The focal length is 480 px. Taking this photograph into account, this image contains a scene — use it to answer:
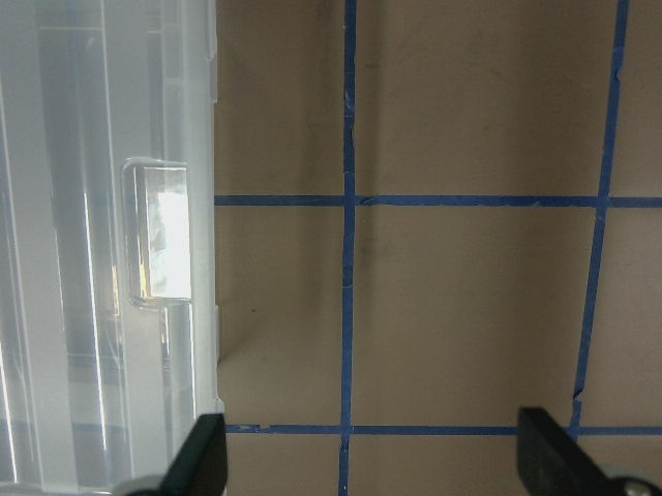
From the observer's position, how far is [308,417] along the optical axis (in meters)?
0.499

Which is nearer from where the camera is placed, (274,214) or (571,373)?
(274,214)

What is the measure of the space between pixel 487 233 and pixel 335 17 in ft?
0.786

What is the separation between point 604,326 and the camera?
0.477m

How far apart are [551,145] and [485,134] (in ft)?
0.203

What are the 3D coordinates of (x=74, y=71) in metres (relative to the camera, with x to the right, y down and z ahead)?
(-0.229, -0.156, 0.424)

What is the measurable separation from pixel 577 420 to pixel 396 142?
344 mm

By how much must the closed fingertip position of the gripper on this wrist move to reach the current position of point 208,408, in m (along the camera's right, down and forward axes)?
(-0.124, 0.088, 0.275)

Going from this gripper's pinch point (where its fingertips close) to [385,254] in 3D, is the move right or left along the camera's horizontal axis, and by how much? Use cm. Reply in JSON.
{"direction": "right", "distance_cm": 3.8}

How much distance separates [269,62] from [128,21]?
125mm

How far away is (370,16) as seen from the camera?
1.370 ft

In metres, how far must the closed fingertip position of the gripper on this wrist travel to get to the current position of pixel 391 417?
0.362

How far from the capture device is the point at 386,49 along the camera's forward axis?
0.423 m

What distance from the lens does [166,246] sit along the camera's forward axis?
0.450 m

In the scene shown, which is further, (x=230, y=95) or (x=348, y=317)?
(x=348, y=317)

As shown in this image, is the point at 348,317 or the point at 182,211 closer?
the point at 182,211

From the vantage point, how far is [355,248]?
1.513 ft

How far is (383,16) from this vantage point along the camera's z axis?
0.417m

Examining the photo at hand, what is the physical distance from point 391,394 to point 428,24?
1.161 ft

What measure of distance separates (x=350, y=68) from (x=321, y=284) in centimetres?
20.1

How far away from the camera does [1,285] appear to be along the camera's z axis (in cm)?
45.2

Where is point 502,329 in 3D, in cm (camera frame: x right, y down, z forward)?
(16.8, 8.1, 47.8)

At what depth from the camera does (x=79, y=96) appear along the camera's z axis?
42.9 centimetres

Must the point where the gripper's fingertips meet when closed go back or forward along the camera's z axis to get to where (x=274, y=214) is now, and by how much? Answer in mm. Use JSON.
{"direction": "forward", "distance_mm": 294}

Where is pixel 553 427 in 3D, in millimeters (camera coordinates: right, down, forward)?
(60, 49, 130)
